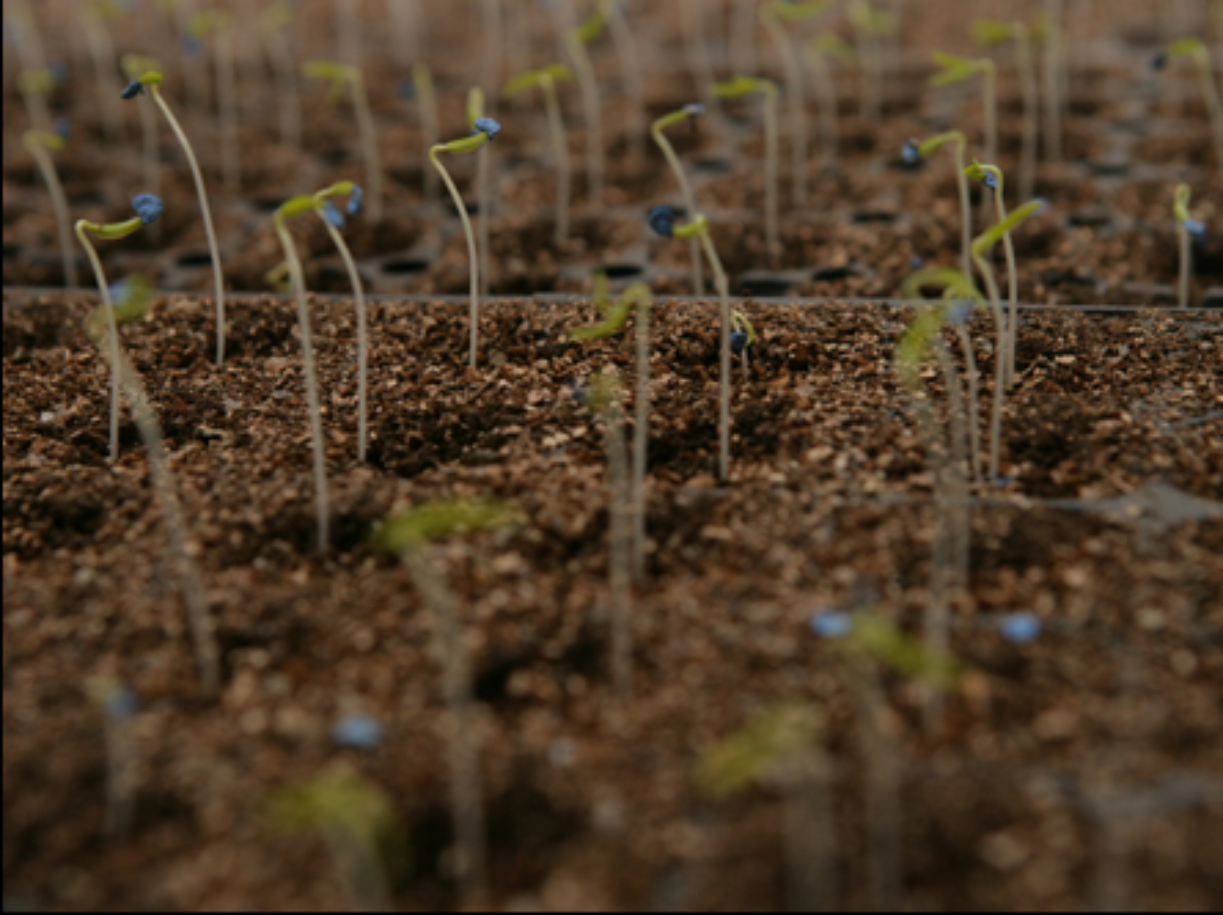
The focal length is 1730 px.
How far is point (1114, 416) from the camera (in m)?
0.24
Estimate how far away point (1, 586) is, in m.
0.22
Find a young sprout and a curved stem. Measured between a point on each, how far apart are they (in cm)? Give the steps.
Young sprout: pixel (944, 473), depth: about 23.1 cm
Curved stem: pixel (309, 375), depth: about 22.4 cm
Gap in the image plane: about 8.4 cm
Depth gap = 23.1 - 22.4 = 0.7 cm
Total distance = sqrt(gap in the image plane^2 + depth gap^2) = sqrt(8.4^2 + 0.7^2) = 8.4 cm
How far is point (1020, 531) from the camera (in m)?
0.22
